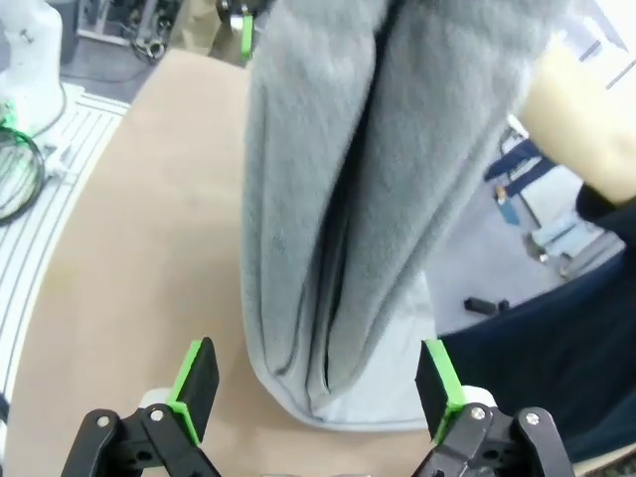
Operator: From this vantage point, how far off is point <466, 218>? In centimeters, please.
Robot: 264.1 centimeters
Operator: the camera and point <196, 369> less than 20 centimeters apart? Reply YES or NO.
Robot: YES
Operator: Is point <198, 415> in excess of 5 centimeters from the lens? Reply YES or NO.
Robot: YES
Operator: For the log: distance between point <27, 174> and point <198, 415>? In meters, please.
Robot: 0.671 meters
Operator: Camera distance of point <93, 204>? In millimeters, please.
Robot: 415 millimeters
